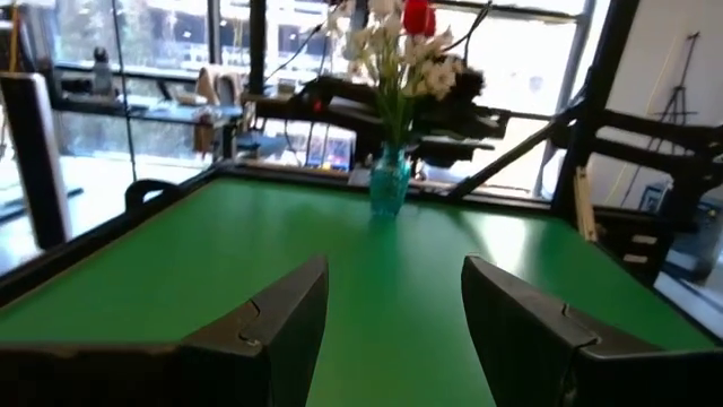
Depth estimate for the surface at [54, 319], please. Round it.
33 centimeters
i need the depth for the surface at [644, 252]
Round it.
77 centimeters
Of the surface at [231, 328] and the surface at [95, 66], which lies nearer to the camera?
the surface at [231, 328]
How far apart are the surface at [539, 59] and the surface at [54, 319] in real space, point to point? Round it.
359 centimeters
